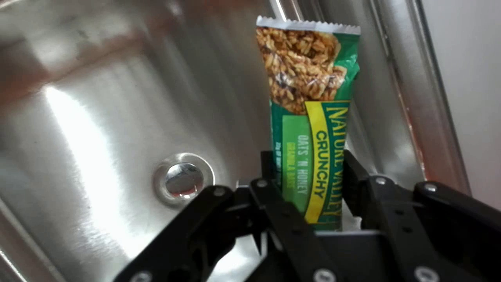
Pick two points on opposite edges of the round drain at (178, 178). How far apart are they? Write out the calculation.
Actual span ≈ 6.5 cm
Edges: (156, 193), (205, 161)
Span in pixels = √((205 - 156)² + (193 - 161)²) = 59 px
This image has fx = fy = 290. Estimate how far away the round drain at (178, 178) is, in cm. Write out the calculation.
Distance from the camera = focal length × actual span / span in pixels = 290 × 6.5 / 59 = 31.9 cm
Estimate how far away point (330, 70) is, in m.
0.131
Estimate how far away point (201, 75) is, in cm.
29.9
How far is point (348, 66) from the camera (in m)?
0.132
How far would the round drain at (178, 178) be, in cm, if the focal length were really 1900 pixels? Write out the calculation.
Distance from the camera = focal length × actual span / span in pixels = 1900 × 6.5 / 59 = 209.3 cm
